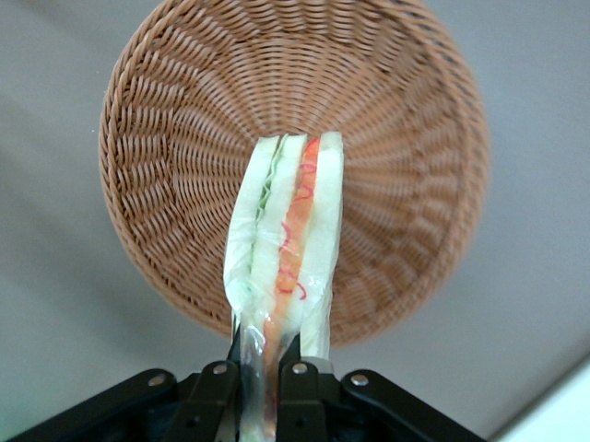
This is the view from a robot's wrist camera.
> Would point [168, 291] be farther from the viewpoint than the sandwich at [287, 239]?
yes
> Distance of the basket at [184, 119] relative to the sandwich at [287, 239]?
roughly 19.8 cm
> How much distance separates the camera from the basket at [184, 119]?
roughly 30.7 cm
